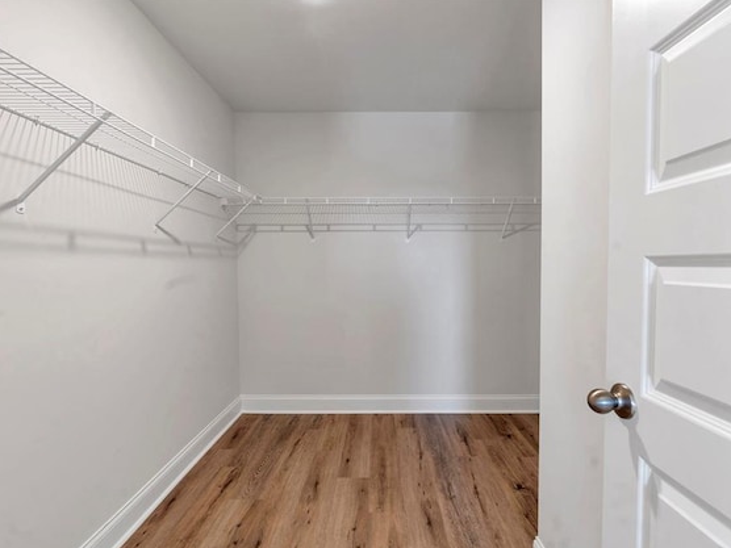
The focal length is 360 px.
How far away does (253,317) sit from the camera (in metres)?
2.85

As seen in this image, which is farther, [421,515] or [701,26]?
[421,515]

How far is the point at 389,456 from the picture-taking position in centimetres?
216

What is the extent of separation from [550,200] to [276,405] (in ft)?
8.15

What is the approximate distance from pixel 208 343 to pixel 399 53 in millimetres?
2116

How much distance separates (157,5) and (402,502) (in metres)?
2.63

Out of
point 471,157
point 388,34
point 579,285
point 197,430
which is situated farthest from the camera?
point 471,157

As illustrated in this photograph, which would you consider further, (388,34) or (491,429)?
(491,429)

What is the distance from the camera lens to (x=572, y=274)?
110cm

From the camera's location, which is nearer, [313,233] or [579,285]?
[579,285]

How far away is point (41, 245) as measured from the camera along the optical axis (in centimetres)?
121

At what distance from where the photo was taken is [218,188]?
239 cm

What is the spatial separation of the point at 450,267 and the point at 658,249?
2.16 meters

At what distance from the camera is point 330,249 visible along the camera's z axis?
9.19ft

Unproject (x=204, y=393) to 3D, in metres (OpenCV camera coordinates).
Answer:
(-1.03, 0.76, 2.31)

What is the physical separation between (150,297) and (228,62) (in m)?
1.41

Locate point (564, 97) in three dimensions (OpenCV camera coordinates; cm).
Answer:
(65, -57, 113)

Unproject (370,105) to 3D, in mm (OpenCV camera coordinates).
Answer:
(37, -1247, 2628)

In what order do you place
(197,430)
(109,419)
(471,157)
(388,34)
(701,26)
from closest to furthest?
(701,26)
(109,419)
(388,34)
(197,430)
(471,157)

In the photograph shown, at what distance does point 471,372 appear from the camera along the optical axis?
2792 mm

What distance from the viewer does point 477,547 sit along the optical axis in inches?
58.4

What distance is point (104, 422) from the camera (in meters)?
1.47

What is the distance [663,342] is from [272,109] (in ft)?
9.19
